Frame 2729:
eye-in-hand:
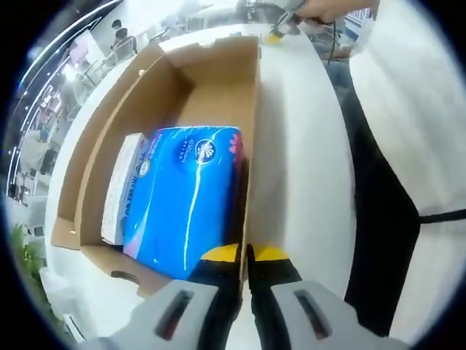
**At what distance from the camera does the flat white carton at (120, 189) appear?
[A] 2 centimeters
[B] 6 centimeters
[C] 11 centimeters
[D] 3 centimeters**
[C] 11 centimeters

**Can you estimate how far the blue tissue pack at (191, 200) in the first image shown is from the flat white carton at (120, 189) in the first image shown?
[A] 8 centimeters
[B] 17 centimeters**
[A] 8 centimeters

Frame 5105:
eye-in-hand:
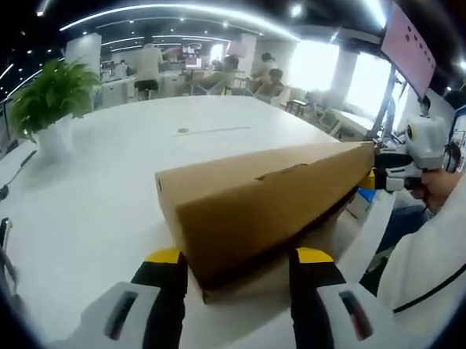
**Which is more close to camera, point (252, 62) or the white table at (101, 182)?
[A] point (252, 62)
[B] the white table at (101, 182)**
[B] the white table at (101, 182)

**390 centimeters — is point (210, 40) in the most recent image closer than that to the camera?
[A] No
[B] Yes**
[B] Yes

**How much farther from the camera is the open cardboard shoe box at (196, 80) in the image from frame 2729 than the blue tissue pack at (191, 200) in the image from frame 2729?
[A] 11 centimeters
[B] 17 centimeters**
[A] 11 centimeters

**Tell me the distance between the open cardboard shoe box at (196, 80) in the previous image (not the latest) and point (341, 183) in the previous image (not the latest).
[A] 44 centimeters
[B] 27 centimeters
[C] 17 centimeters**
[B] 27 centimeters

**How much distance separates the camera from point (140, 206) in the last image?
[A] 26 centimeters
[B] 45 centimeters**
[A] 26 centimeters

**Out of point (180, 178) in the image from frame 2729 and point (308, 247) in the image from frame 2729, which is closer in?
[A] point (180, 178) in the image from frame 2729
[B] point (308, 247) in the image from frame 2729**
[A] point (180, 178) in the image from frame 2729

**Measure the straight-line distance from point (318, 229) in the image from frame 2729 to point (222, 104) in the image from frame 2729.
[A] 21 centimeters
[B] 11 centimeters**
[A] 21 centimeters

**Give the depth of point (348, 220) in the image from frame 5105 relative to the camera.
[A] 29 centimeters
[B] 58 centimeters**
[A] 29 centimeters

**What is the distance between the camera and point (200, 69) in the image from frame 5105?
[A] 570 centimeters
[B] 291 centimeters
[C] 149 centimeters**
[B] 291 centimeters

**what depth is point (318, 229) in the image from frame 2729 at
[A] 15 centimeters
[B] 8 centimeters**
[A] 15 centimeters

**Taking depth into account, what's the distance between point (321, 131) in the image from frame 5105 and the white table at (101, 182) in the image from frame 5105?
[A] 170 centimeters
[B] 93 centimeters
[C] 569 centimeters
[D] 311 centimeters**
[B] 93 centimeters

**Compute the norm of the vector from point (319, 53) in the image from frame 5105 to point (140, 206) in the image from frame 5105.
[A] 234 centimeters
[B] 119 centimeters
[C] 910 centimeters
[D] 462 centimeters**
[D] 462 centimeters

